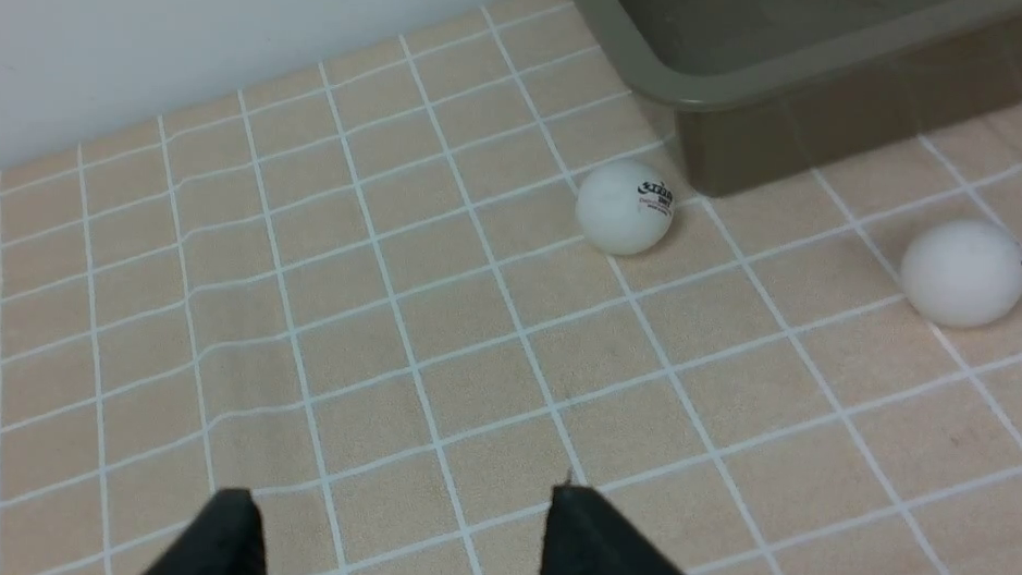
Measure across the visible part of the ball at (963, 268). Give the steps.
Real size ≈ 3.8 cm
Endpoints: (963, 220), (963, 327)
Size in the image = 327 − 220 = 107 px
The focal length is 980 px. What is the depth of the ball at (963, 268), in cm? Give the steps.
Distance from the camera = focal length × real size ÷ size in the image = 980 × 3.8 ÷ 107 = 34.8 cm
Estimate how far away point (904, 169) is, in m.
0.42
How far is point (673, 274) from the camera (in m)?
0.41
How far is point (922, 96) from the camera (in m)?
0.39
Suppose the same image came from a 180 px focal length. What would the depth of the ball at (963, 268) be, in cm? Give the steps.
Distance from the camera = focal length × real size ÷ size in the image = 180 × 3.8 ÷ 107 = 6.4 cm
